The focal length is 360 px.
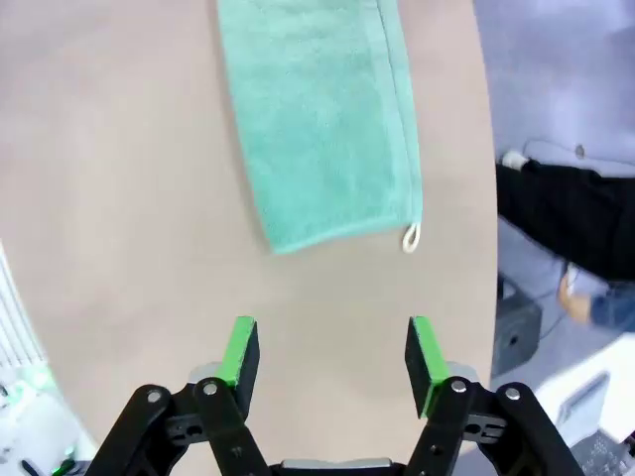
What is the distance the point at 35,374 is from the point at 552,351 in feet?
7.560

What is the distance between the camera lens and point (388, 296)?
0.411 metres

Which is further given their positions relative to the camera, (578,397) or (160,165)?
(578,397)

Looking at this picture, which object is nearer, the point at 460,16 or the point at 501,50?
the point at 460,16

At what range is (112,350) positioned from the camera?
0.365 meters

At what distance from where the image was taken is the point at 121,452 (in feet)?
0.244

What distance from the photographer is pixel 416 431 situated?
489 mm

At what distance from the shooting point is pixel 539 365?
5.745 ft

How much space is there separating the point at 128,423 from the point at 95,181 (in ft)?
1.021

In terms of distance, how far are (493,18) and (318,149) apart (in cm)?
145.0

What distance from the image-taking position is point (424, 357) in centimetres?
11.6

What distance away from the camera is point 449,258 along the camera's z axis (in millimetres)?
416

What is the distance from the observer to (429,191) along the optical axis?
38.7 cm

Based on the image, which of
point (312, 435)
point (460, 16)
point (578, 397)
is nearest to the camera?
point (460, 16)

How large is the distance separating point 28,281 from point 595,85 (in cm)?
229.2

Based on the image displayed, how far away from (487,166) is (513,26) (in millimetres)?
1391

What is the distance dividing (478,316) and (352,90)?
33.1 cm

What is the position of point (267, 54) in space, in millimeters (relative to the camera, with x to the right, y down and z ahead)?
(-51, -187, 313)

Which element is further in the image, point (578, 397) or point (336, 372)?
point (578, 397)

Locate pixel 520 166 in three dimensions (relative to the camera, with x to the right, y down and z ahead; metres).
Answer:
(0.818, -0.328, 1.284)

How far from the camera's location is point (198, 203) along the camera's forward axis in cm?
34.2

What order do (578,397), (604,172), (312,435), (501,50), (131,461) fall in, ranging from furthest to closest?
1. (604,172)
2. (501,50)
3. (578,397)
4. (312,435)
5. (131,461)

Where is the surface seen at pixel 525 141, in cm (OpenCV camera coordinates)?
(91.6, -46.8, 137.3)
